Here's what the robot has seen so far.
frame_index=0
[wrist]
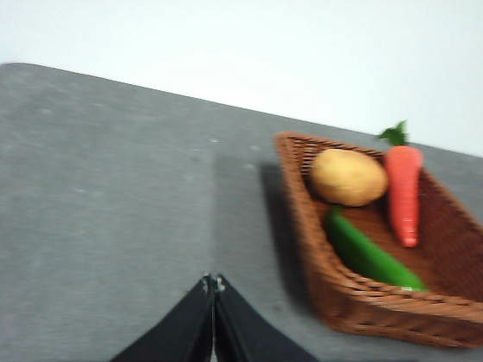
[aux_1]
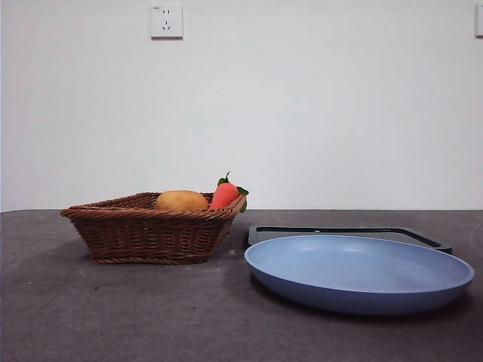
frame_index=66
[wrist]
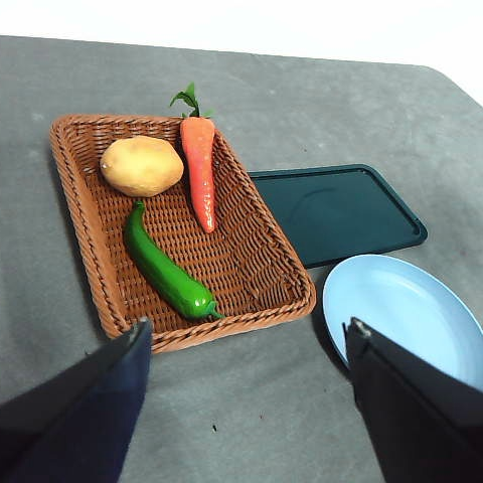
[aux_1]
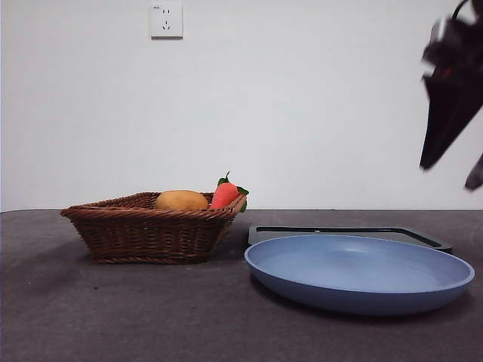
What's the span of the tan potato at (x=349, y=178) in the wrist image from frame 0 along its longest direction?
About 9.1 cm, I think.
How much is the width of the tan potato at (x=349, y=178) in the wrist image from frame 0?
Just about 6.2 cm.
